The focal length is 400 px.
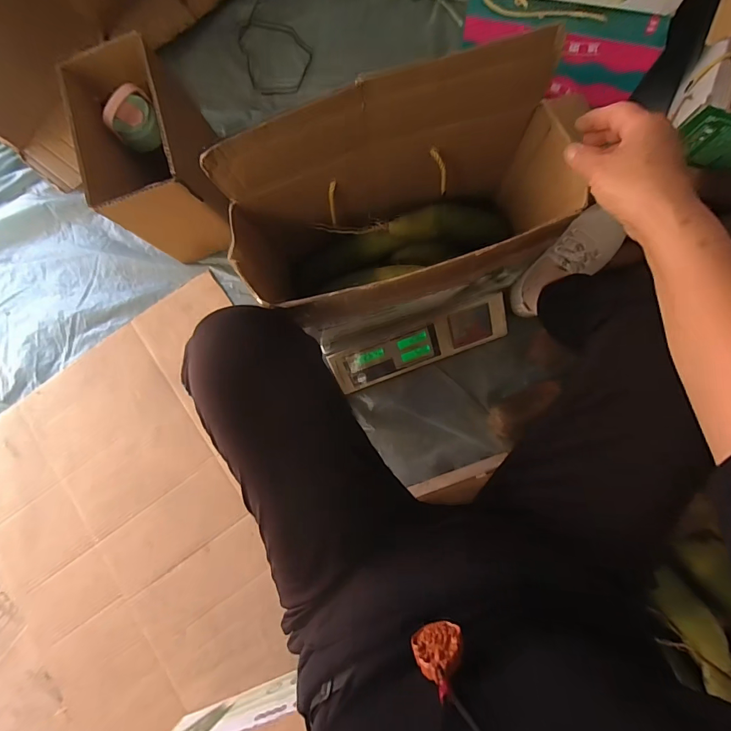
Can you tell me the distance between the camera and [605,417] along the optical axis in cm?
36.2

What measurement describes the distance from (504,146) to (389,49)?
0.547 meters

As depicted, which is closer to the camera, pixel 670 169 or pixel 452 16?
pixel 670 169

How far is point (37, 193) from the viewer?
3.000 feet

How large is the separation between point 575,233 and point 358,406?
488 millimetres

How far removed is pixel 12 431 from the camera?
86.4 centimetres

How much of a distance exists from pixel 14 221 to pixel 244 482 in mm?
933

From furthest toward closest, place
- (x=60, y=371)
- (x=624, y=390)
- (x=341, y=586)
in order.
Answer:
(x=60, y=371) > (x=341, y=586) > (x=624, y=390)

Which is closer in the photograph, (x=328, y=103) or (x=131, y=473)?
(x=328, y=103)

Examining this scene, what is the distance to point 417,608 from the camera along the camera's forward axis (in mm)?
368

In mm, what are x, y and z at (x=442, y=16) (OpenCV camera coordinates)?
(167, -752, 845)

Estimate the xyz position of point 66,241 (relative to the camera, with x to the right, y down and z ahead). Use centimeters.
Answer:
(-68.1, -28.3, 90.4)

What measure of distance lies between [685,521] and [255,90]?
1054 mm

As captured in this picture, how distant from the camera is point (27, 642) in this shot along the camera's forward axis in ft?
2.705

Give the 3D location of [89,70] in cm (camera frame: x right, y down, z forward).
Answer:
(-44.0, -47.2, 63.3)

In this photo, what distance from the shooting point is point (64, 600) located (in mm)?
811

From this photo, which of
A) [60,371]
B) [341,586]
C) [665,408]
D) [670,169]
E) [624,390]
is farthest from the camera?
[60,371]

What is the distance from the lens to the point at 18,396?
87.1cm

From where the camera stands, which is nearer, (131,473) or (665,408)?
(665,408)

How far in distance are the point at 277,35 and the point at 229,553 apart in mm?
1130

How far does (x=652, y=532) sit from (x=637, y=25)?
0.820 m

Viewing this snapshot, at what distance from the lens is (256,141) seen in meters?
0.369

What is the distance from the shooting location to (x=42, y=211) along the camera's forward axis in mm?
879
